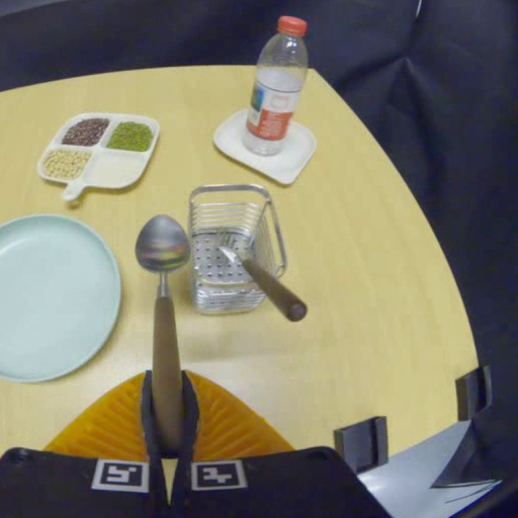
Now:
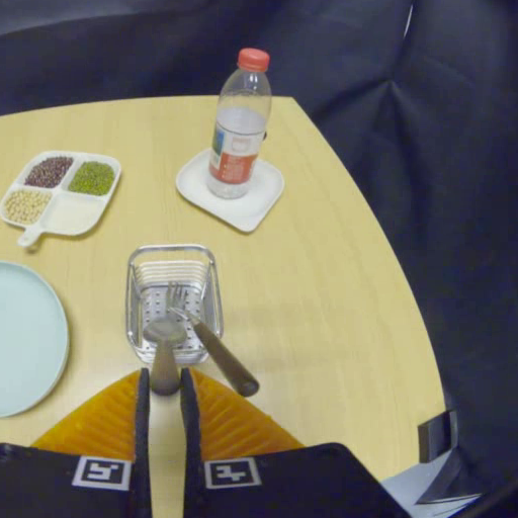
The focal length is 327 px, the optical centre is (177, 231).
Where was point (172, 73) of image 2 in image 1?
[197, 45]
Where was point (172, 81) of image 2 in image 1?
[197, 53]
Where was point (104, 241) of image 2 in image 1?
[148, 194]
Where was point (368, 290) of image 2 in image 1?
[400, 243]
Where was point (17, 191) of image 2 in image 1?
[55, 150]
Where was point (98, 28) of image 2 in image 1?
[124, 2]
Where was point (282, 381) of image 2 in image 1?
[329, 329]
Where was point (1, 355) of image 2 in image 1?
[46, 311]
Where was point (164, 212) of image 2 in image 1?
[205, 169]
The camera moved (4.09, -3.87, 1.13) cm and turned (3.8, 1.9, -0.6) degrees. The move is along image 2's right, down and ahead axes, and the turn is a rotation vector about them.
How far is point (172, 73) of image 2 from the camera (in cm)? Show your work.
Match in image 1: (197, 45)
Lens distortion: too large to triangulate
Depth by eye ≈ 65.2 cm
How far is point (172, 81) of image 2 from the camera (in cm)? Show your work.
Match in image 1: (197, 53)
Lens distortion: too large to triangulate
Depth by eye ≈ 67.1 cm
